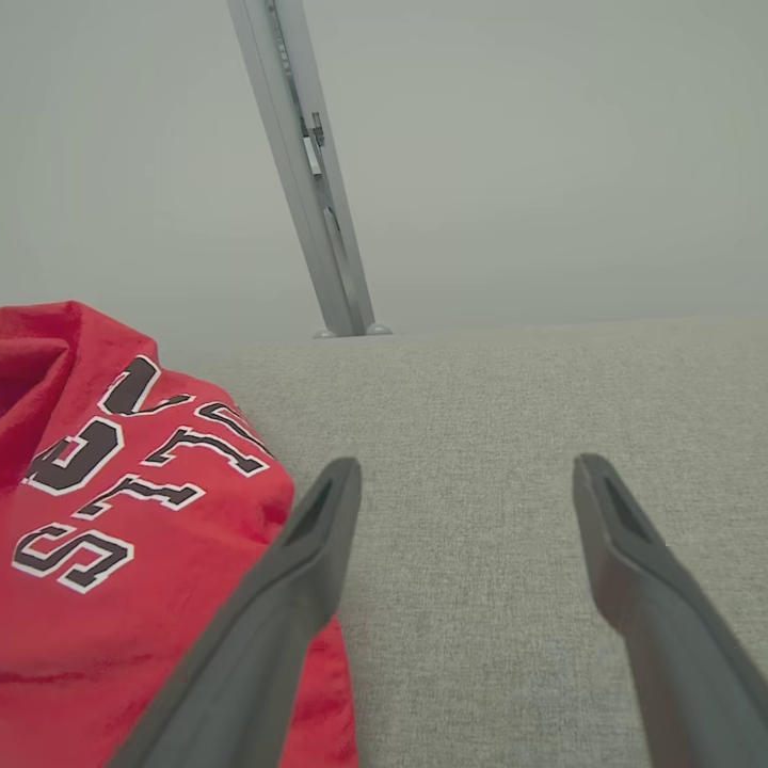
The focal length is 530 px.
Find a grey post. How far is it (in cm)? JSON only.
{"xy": [307, 171], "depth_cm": 61.8}
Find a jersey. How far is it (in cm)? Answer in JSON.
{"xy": [46, 532], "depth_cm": 20.1}
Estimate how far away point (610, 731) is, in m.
0.166
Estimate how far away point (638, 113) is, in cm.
54.3
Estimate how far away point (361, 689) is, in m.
0.184
